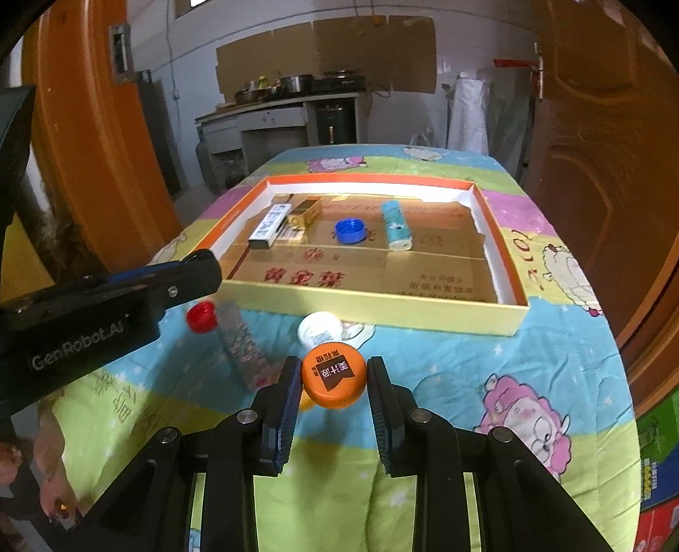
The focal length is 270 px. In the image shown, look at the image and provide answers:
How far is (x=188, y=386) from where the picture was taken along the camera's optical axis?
167 mm

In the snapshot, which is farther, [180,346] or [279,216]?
[279,216]

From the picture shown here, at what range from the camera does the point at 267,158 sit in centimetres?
198.7

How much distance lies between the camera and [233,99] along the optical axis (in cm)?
190.3

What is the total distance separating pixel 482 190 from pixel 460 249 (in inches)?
7.97

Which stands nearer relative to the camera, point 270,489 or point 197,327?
point 270,489

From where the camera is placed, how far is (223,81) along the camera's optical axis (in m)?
1.796

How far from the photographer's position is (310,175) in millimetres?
366

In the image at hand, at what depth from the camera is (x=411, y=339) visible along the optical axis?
7.24 inches

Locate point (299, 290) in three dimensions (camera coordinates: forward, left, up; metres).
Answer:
(0.188, 0.028, -0.010)

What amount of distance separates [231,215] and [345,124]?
1.579 m

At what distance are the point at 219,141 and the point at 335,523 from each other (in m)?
2.152

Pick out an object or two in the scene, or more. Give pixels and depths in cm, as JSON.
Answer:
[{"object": "dark printed label", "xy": [334, 378], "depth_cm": 11.0}, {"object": "red bottle cap", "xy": [201, 317], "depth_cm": 20.6}, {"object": "white round cap", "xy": [320, 329], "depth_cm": 18.9}]

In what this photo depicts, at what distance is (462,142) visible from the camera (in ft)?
3.979

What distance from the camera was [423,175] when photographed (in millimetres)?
422

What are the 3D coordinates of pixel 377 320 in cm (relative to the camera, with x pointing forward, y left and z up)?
(19.3, -2.7, -3.2)

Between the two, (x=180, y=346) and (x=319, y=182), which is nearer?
(x=180, y=346)

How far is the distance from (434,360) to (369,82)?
6.992ft
